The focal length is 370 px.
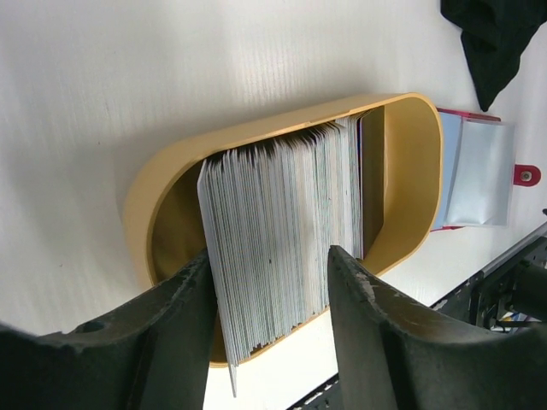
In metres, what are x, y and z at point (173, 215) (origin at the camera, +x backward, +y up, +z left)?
(-0.174, -0.005, 0.047)

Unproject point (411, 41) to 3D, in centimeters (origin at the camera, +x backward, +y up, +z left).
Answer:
(-25.6, 11.4, -9.7)

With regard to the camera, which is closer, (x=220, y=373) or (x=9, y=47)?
(x=9, y=47)

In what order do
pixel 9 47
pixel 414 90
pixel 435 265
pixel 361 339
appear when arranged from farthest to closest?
pixel 435 265
pixel 414 90
pixel 9 47
pixel 361 339

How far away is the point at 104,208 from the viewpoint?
159 mm

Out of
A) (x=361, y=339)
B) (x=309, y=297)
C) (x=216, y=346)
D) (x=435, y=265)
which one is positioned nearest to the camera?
(x=361, y=339)

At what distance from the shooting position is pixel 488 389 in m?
0.04

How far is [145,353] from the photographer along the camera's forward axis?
6.3 centimetres

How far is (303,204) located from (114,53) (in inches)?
3.91

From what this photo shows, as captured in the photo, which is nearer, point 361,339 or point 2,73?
point 361,339

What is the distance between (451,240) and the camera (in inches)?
14.03

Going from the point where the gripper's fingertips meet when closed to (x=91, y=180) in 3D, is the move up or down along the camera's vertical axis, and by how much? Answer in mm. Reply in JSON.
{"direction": "up", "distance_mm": 29}

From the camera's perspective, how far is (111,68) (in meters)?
0.15

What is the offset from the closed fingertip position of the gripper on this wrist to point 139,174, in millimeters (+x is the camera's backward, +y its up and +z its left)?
(-8, 32, 57)

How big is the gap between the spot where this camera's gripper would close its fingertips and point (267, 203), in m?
0.02

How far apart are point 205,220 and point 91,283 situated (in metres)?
0.07

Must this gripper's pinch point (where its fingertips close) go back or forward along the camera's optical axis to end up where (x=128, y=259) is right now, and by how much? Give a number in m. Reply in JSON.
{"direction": "forward", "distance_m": 0.022}

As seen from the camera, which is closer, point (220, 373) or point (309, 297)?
point (309, 297)

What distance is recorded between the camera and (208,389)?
8.54 inches

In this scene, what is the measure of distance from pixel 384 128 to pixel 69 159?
180 mm

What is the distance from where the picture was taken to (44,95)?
13.7cm

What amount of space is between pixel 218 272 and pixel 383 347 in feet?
0.27

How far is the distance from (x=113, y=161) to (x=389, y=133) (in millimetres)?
170

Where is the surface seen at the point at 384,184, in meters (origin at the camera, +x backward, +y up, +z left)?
(-0.257, 0.015, -0.077)

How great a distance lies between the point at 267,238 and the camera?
0.15m

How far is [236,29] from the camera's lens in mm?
177

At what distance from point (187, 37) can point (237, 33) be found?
0.03 meters
